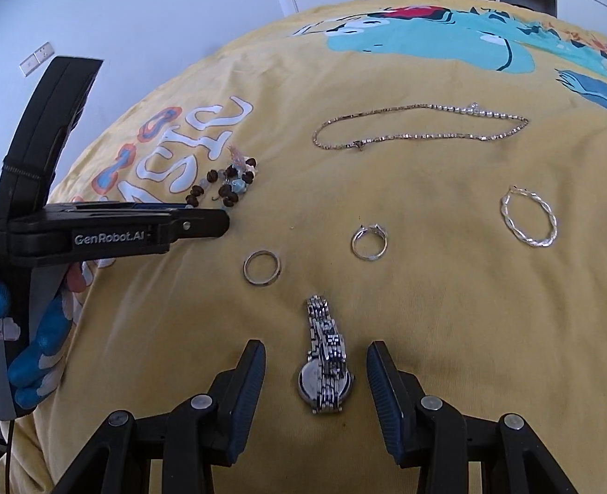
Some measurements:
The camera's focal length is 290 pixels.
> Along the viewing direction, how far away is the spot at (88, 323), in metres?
Roughly 0.163m from the viewpoint.
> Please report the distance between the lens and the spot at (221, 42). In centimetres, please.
146.9cm.
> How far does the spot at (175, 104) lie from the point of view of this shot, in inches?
Its depth is about 15.4in.
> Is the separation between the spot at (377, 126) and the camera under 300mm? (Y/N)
Y
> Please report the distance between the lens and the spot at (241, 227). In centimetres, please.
17.7cm, roughly.
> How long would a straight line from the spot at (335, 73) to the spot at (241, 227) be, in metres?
About 0.223m.
